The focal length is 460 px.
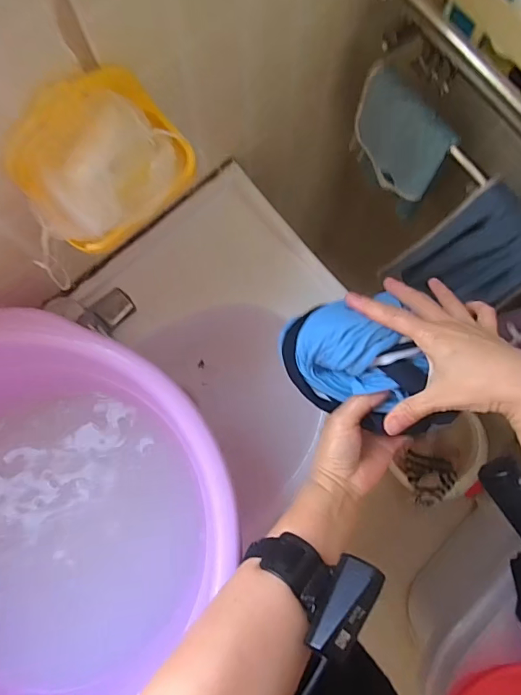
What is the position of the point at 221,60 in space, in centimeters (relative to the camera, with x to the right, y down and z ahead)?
(-3.8, -28.8, 46.7)

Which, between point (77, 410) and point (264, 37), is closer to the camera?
point (264, 37)

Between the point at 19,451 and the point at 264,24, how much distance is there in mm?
529

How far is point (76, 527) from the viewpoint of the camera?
55.1 cm

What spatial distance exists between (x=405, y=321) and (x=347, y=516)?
18.4 centimetres

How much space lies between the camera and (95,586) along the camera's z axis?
53.9cm

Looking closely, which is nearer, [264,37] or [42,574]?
[264,37]

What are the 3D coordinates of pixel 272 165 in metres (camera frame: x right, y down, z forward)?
(0.021, -0.287, 0.728)

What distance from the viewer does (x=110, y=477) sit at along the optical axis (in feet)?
1.815

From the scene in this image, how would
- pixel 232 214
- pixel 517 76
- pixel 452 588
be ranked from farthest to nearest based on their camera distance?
pixel 452 588 > pixel 232 214 > pixel 517 76

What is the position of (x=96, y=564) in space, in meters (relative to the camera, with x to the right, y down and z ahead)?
(-0.192, 0.256, 0.544)

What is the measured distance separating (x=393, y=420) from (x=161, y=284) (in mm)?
406

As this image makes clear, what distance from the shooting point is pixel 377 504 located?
3.832ft

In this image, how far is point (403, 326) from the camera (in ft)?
1.295

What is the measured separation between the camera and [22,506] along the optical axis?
54.2cm

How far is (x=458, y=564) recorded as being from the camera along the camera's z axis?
1.076 meters

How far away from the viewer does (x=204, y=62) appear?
45.3cm

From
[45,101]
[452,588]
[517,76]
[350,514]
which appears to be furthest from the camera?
[452,588]

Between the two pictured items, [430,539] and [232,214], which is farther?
[430,539]

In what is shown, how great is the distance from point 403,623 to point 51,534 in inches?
37.66

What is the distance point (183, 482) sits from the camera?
1.773 feet

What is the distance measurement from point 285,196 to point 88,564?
0.722 metres

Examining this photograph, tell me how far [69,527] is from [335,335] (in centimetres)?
39.6
